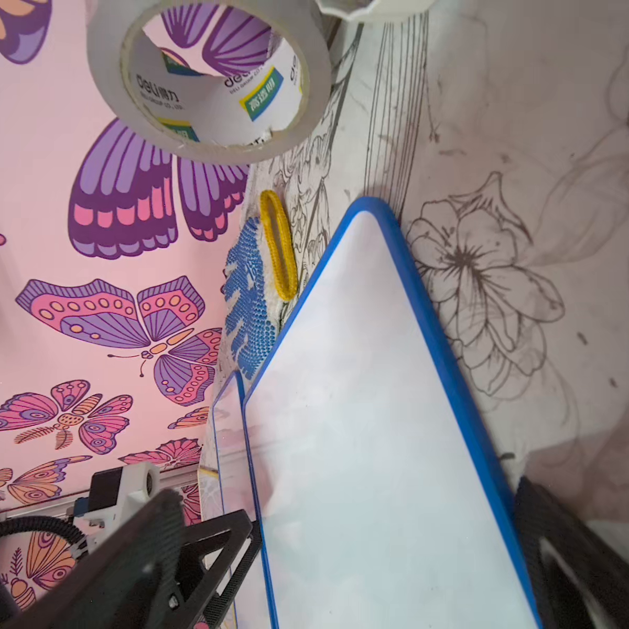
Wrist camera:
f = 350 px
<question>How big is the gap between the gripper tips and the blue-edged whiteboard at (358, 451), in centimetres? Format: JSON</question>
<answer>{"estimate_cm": 8.0}</answer>
